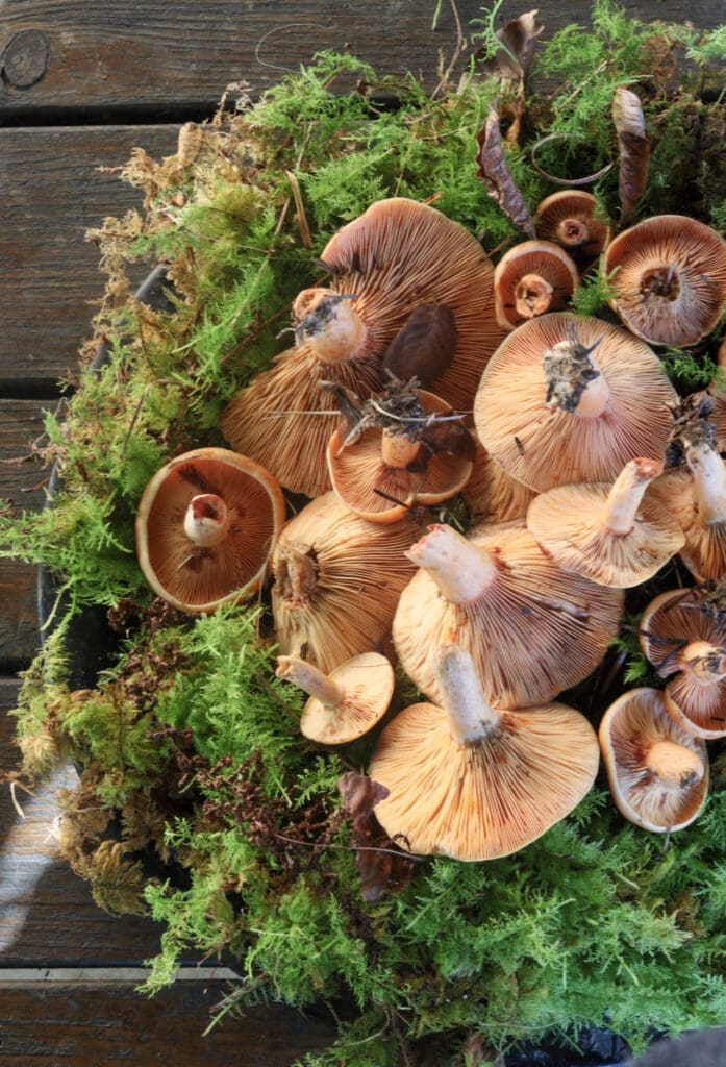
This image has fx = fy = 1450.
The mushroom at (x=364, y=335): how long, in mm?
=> 125
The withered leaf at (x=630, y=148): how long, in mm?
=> 49
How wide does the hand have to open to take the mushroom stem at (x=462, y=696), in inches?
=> 0.6
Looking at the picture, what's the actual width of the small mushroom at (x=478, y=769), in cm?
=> 8.1
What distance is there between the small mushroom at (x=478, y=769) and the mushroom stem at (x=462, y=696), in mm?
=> 36
